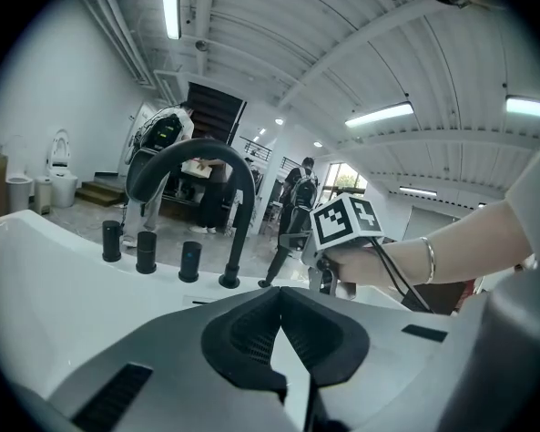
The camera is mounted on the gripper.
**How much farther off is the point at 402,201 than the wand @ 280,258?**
4.01 m

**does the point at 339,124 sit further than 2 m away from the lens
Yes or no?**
Yes

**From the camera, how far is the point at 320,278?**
0.20 m

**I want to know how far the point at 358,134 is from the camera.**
2.73 m

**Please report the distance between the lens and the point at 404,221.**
4.22 m

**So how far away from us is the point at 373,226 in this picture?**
0.16 m

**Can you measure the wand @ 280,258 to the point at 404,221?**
6.74 m

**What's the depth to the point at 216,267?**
1.40 m

